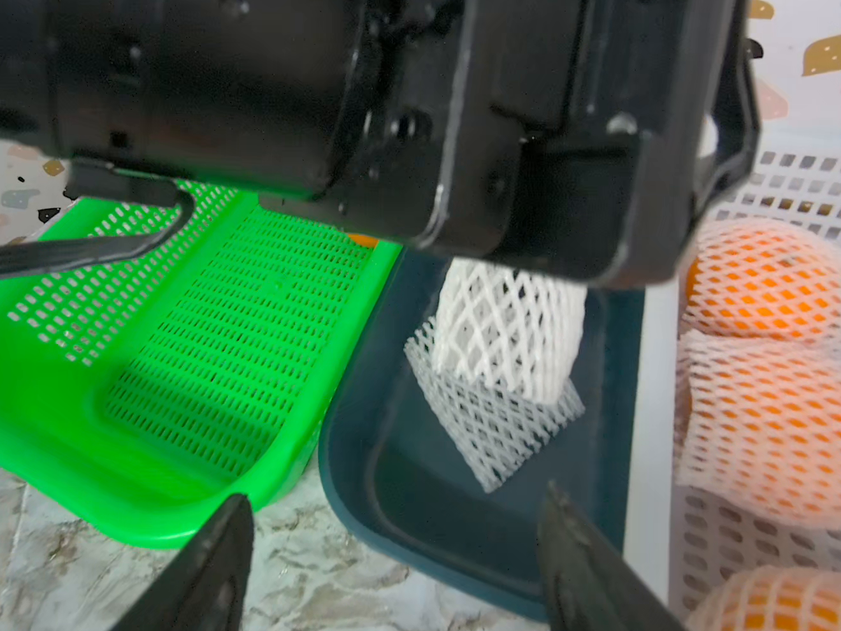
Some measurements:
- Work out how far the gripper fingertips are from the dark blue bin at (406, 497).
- Estimated at 18.5 cm.
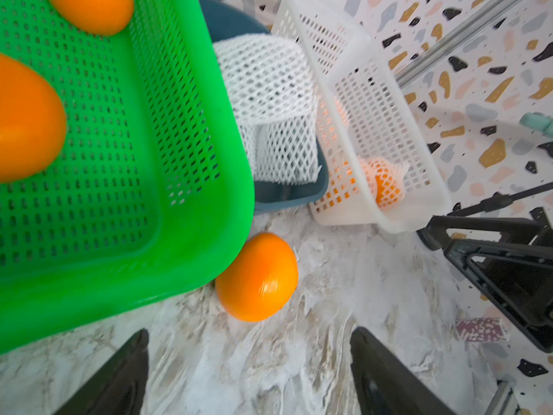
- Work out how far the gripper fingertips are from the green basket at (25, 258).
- Estimated at 16.6 cm.
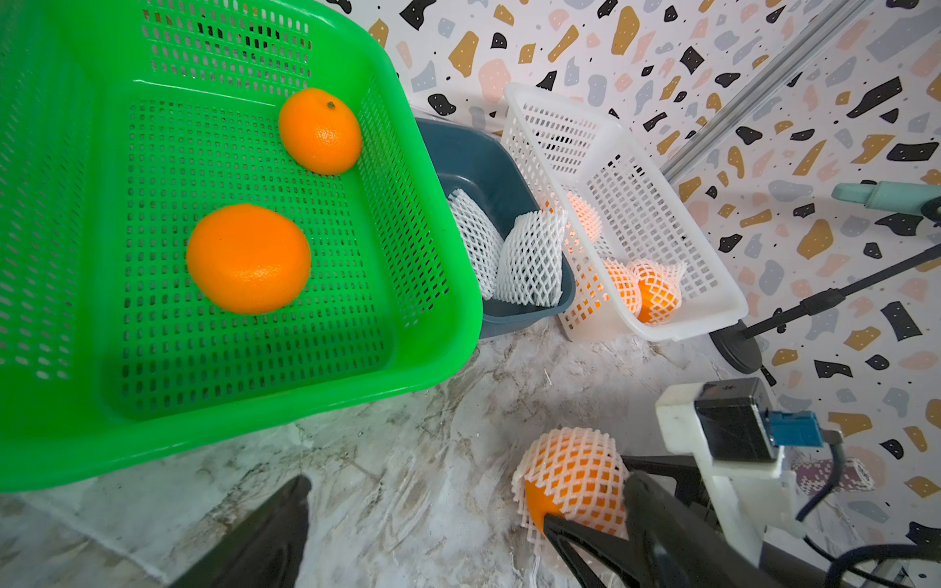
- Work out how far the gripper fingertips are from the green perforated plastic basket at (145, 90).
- Estimated at 41.6 cm.
